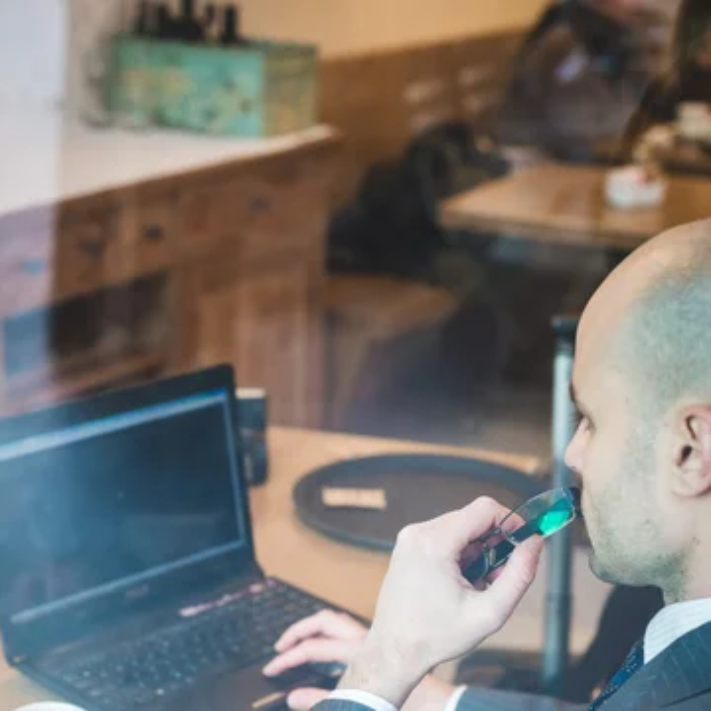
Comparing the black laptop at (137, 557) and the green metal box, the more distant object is the green metal box.
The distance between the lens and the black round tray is 8.6 feet.
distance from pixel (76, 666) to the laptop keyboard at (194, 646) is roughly 0.4 feet
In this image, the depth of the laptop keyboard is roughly 7.2 feet.
